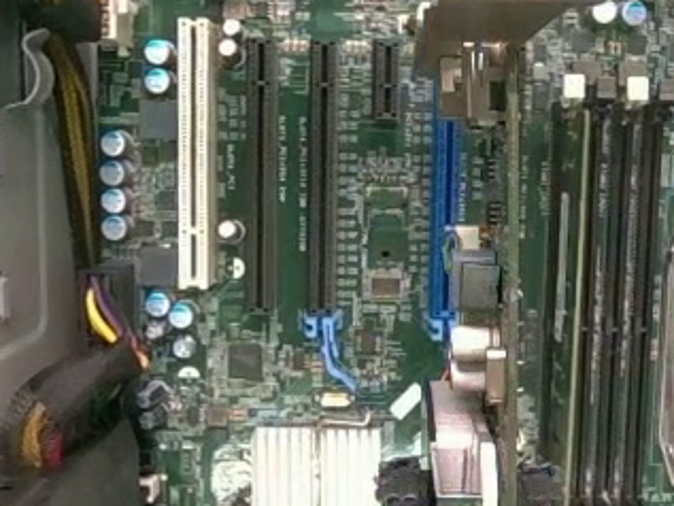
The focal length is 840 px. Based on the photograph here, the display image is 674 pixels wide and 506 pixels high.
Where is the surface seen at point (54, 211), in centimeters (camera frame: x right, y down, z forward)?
(-8.7, -1.3, 27.0)

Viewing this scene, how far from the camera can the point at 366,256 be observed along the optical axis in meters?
0.284

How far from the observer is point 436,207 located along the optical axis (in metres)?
0.271

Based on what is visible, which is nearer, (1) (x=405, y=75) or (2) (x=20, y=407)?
(2) (x=20, y=407)

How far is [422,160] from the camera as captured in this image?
0.279m

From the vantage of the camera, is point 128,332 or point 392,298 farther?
point 392,298

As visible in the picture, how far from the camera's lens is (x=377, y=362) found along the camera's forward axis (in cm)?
28.7

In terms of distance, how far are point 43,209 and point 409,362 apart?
0.127 meters

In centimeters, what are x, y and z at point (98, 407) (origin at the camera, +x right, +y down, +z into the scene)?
(-7.1, 4.6, 25.9)

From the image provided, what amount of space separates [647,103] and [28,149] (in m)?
0.188

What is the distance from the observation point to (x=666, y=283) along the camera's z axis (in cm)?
27.7

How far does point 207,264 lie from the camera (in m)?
0.273

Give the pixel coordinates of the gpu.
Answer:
(464,430)

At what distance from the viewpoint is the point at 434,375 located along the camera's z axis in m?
0.287

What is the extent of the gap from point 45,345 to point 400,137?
0.129 m

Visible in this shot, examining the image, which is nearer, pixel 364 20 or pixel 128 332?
pixel 128 332

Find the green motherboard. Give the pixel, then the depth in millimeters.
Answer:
[230,349], 289 millimeters

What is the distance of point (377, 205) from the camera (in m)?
0.282

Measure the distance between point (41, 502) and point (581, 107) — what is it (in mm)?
192
